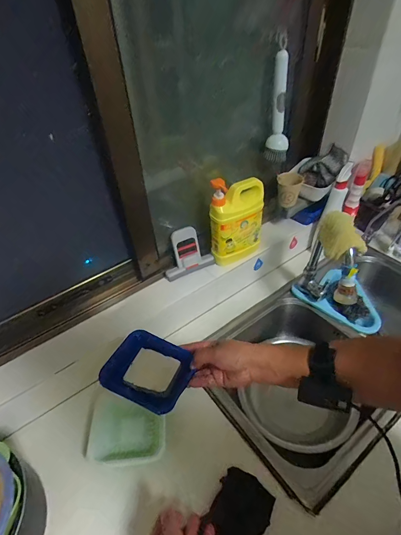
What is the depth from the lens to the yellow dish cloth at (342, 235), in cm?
66.4
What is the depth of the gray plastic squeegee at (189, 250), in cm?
82.7
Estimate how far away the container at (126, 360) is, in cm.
54.5
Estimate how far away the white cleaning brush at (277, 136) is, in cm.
80.7
